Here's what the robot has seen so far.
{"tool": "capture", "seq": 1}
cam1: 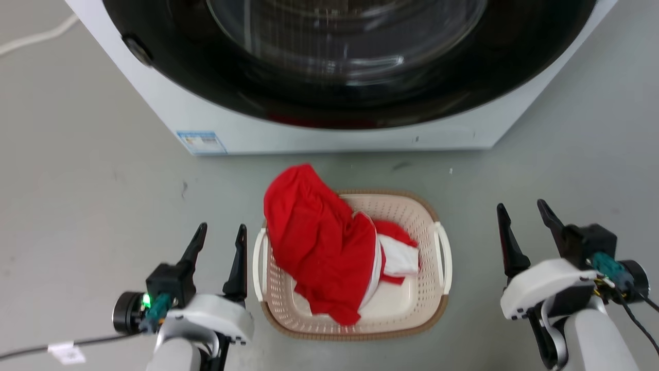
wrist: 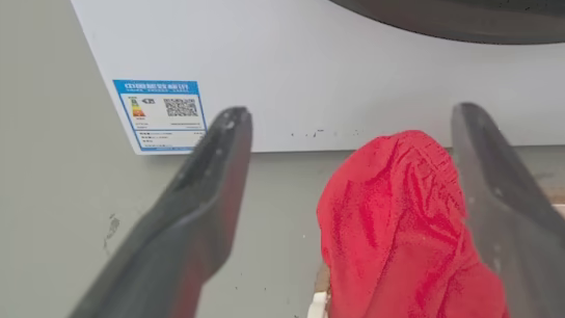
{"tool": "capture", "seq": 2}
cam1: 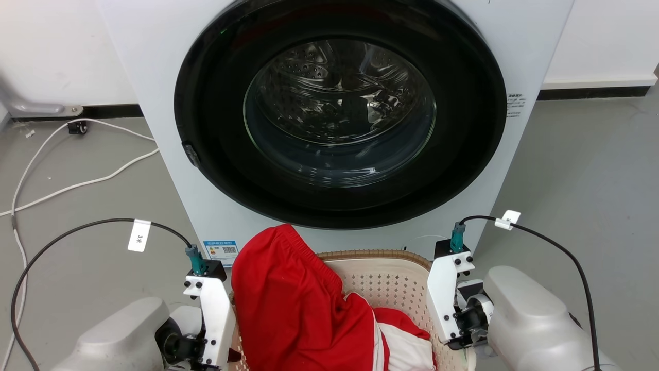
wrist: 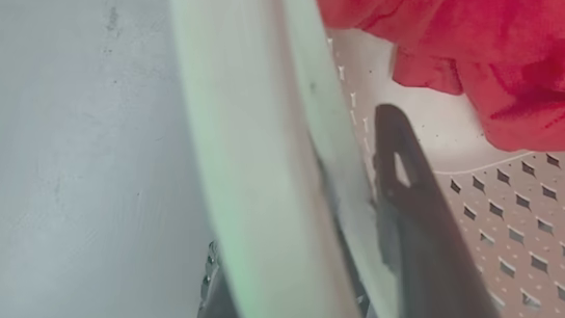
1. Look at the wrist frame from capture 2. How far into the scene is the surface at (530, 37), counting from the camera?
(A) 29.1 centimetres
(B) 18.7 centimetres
B
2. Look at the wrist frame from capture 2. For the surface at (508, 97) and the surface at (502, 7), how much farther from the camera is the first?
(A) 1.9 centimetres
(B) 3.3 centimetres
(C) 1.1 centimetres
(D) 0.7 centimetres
B
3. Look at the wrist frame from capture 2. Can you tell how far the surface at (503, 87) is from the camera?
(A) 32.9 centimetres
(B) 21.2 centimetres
B
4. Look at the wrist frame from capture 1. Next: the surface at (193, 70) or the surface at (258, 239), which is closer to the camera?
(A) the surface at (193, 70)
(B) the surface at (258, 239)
A
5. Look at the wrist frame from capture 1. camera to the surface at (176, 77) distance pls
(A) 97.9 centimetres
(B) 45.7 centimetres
B
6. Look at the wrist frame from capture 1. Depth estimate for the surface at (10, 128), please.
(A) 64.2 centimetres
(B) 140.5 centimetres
A
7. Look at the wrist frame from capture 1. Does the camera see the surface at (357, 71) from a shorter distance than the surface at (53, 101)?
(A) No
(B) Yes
B
